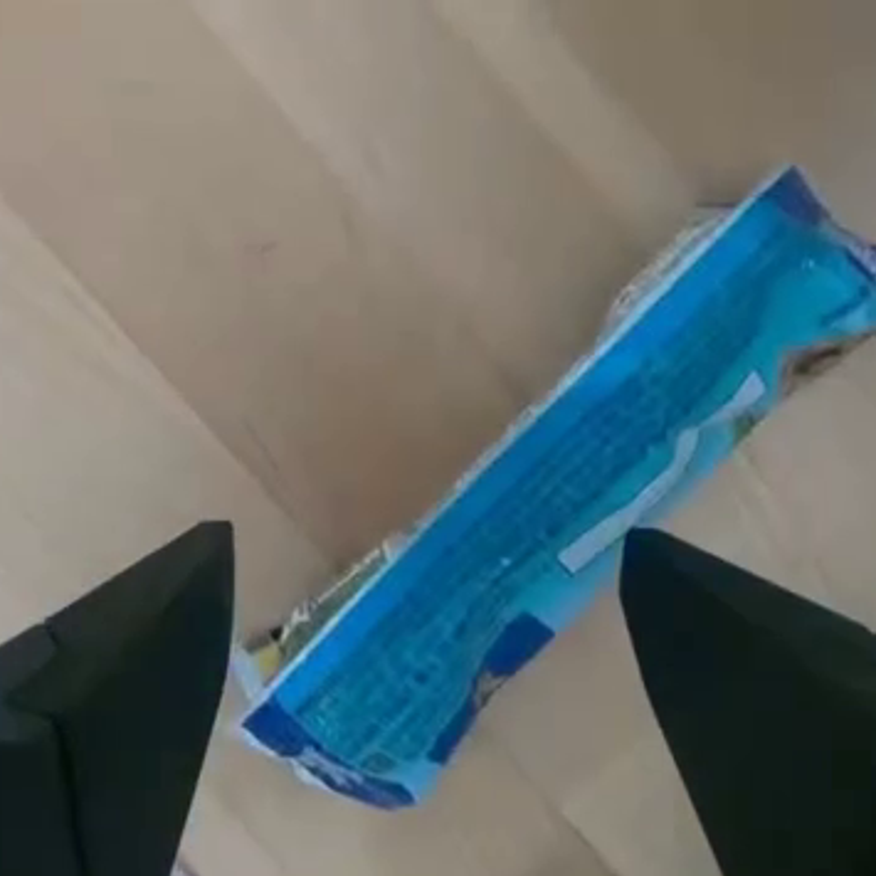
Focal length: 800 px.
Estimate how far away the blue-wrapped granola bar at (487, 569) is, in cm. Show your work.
Physical span ≈ 10.9 cm
Edges: (289, 763), (840, 226)
Span in the image = √((840 − 289)² + (763 − 226)²) = 769 px
Distance = focal length × physical span ÷ span in the image = 800 × 10.9 ÷ 769 = 11.3 cm
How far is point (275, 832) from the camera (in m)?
0.143
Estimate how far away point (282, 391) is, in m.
0.137
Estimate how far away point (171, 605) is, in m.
0.079
